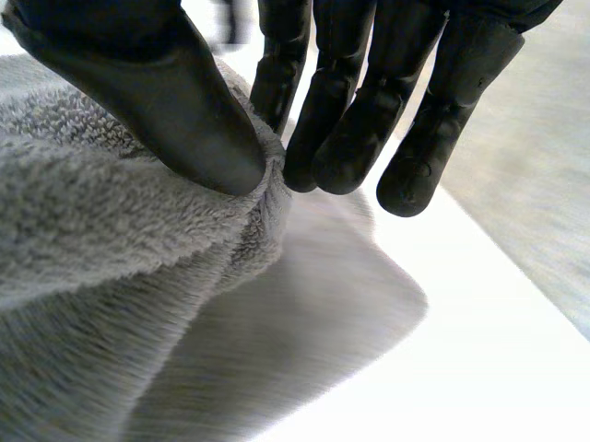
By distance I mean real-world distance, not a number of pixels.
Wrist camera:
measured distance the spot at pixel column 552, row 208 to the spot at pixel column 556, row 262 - 8 cm
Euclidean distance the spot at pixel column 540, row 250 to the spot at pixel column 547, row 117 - 20 cm
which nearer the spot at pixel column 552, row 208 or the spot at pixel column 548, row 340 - the spot at pixel column 548, row 340
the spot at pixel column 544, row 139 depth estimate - 54 cm
